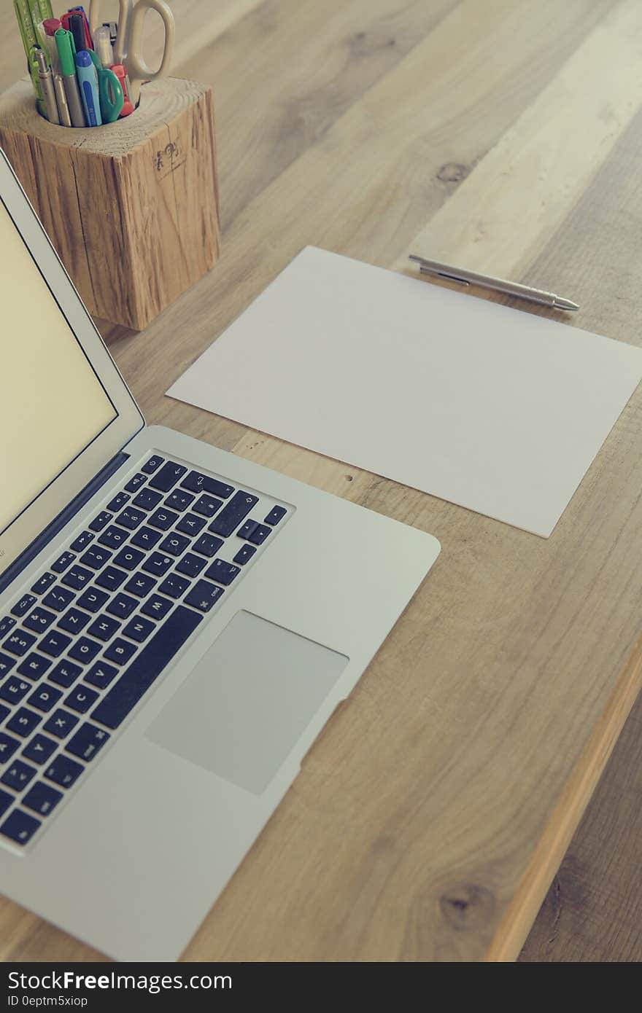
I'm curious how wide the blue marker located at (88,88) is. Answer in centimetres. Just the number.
1.3
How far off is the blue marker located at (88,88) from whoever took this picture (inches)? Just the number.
42.1
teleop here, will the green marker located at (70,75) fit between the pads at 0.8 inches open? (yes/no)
yes
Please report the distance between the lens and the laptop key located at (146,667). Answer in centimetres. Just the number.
92.1
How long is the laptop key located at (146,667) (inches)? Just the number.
3.7
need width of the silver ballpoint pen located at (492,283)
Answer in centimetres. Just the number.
0.9
